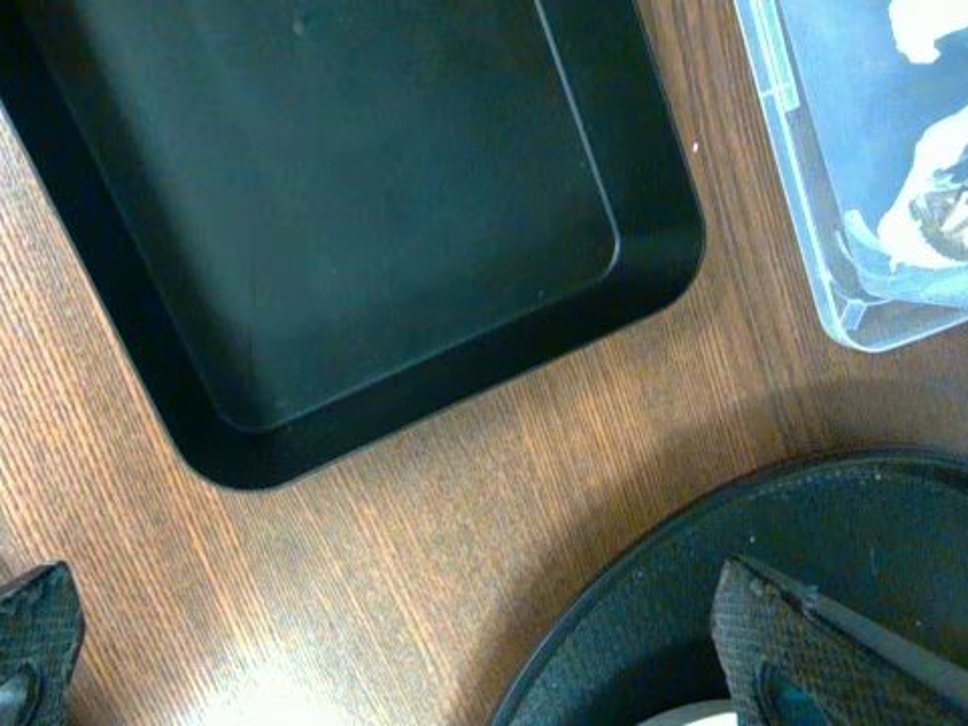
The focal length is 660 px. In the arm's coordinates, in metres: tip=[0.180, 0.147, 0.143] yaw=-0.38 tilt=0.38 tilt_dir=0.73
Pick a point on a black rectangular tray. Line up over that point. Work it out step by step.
Black rectangular tray: at (368, 182)
Going straight down, the gripper lands at: (333, 411)
Error right in the image ≈ 0.014 m
Error up in the image ≈ 0.083 m
Image right, in the arm's axes = (cos(yaw), sin(yaw)) = (cos(-0.38), sin(-0.38)) = (0.929, -0.371)
Image up, in the arm's axes = (-sin(yaw), cos(yaw)) = (0.371, 0.929)
Move = error right × image right + error up × image up = 0.014 × (0.929, -0.371) + 0.083 × (0.371, 0.929) = (0.044, 0.072) m
Target = tip + move = (0.180, 0.147) + (0.044, 0.072) = (0.224, 0.219) m
Length of the move = √(0.044² + 0.072²) = 0.084 m
Already lined up (within 0.02 m)? 0.084 ≥ 0.02, so no
